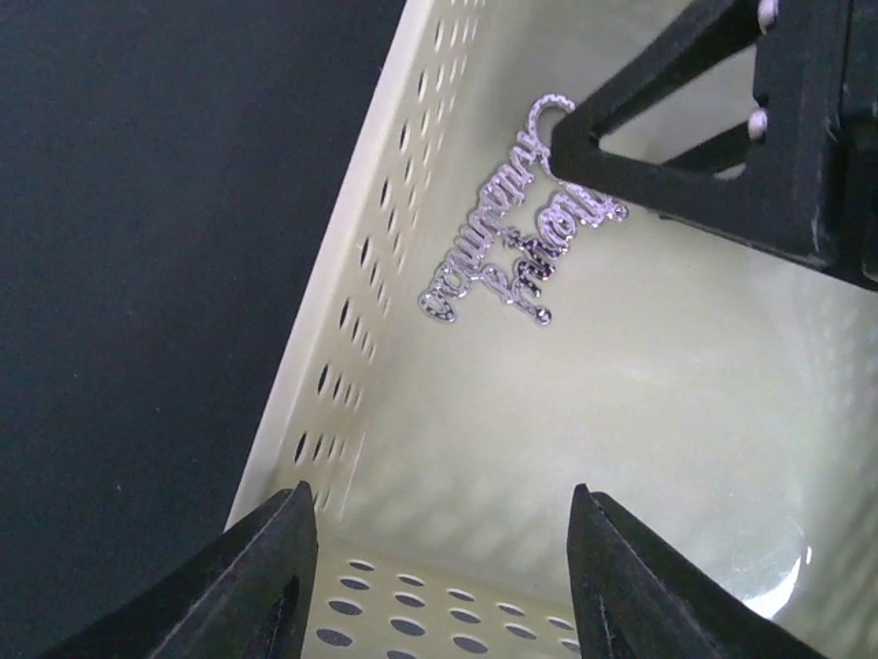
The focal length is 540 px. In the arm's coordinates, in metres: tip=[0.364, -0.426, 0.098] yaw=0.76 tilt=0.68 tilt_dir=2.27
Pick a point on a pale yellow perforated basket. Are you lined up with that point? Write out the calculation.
Pale yellow perforated basket: pixel (696, 383)
Spot straight below the gripper: (431, 494)
Offset right in the image ~ 0.091 m
Offset up in the image ~ 0.036 m
Image right, in the arm's axes = (cos(yaw), sin(yaw)) = (cos(0.76), sin(0.76)) = (0.725, 0.689)
Image up, in the arm's axes = (-sin(yaw), cos(yaw)) = (-0.689, 0.725)
Move = offset right * image right + offset up * image up = 0.091 * (0.725, 0.689) + 0.036 * (-0.689, 0.725) = (0.041, 0.089) m
Goal = tip + move = (0.364, -0.426) + (0.041, 0.089) = (0.405, -0.337) m
Distance to move = sqrt(0.041**2 + 0.089**2) = 0.098 m
Lined up (within 0.02 m)? 0.098 >= 0.02, so no
